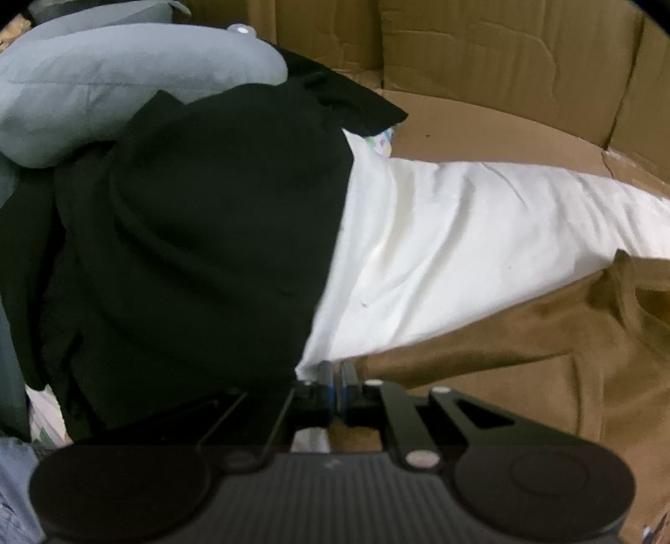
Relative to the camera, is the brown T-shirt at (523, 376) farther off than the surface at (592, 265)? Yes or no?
no
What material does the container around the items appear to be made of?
Corrugated cardboard
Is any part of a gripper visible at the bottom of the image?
Yes, it is visible.
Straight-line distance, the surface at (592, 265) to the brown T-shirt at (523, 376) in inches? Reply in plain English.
A straight line from the surface at (592, 265) to the brown T-shirt at (523, 376) would be 4.6 inches long.
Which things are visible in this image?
Several pieces of clothing or fabric in different colours, a grey cushion-like object, a box and a black gripper are visible.
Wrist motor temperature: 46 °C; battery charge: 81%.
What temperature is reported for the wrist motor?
The reported wrist motor temperature is 46 °C.
